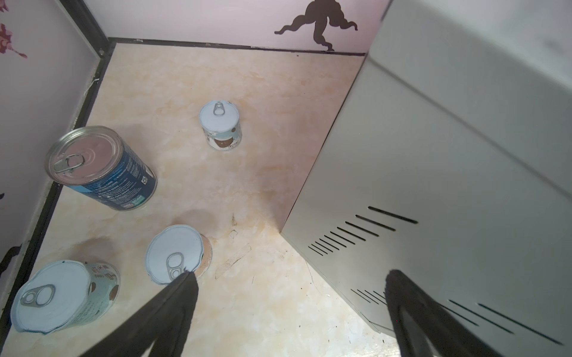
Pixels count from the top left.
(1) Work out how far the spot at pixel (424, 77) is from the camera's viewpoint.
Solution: 6.5cm.
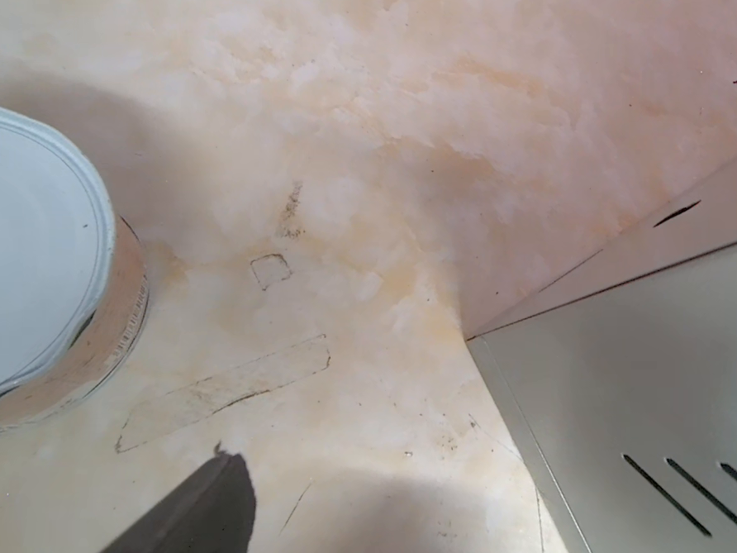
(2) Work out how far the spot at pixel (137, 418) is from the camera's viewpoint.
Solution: 21.7cm.
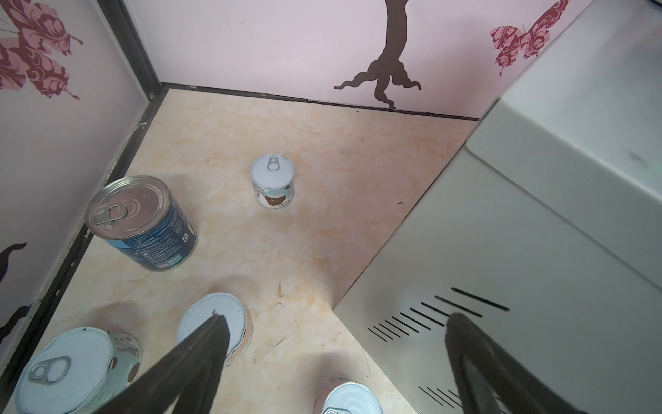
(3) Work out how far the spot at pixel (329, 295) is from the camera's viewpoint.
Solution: 37.1cm.
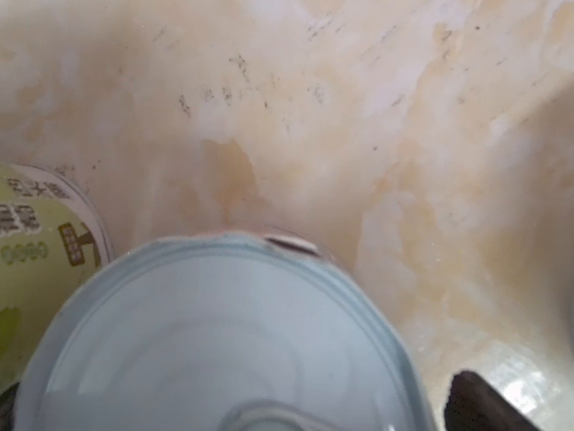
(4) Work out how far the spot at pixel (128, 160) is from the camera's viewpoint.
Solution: 14.5cm.
